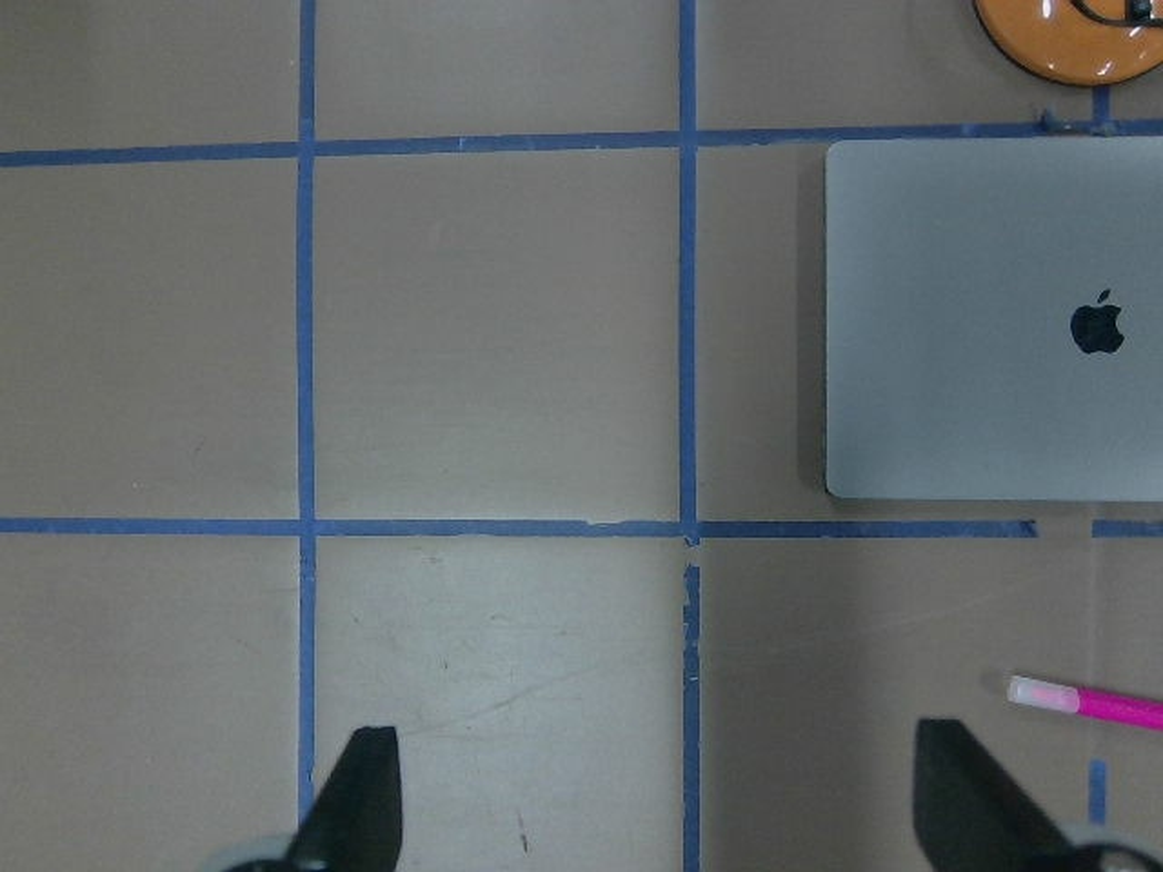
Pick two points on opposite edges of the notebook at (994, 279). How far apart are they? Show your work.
Physical size ≈ 20.3 cm
Edges: (994, 140), (994, 498)
Size in pixels = 498 - 140 = 358 px
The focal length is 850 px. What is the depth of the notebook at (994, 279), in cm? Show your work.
Depth = focal length × physical size / size in pixels = 850 × 20.3 / 358 = 48.2 cm
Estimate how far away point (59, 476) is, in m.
0.531
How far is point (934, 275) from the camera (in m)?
0.484
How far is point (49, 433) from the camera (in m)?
0.529
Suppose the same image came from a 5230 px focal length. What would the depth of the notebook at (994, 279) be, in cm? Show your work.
Depth = focal length × physical size / size in pixels = 5230 × 20.3 / 358 = 296.6 cm
